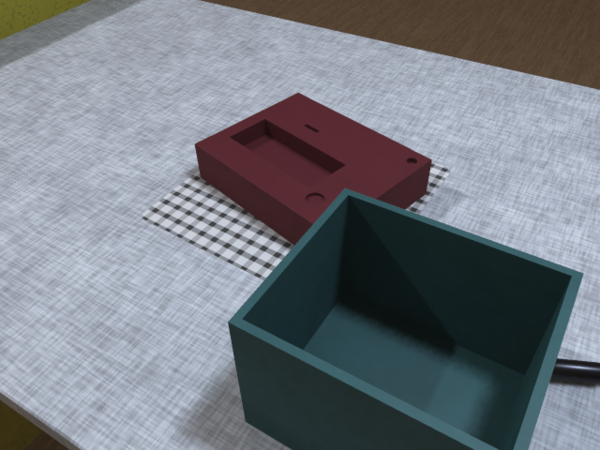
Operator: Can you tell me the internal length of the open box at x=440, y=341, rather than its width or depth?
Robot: 0.165 metres
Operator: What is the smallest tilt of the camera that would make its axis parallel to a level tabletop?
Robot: 43°
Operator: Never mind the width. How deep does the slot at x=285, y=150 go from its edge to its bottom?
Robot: 0.022 metres
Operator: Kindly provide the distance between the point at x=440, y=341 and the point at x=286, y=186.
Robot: 0.213 metres
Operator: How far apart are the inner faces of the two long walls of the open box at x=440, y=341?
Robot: 0.139 metres
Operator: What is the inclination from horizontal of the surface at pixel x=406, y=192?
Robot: 90°
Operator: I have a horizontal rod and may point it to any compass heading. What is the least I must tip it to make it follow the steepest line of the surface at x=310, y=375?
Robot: 90°
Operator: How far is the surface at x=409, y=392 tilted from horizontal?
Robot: 0°
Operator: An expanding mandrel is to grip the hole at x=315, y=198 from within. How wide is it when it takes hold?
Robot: 0.019 metres
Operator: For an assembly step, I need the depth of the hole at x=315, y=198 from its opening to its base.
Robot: 0.004 metres
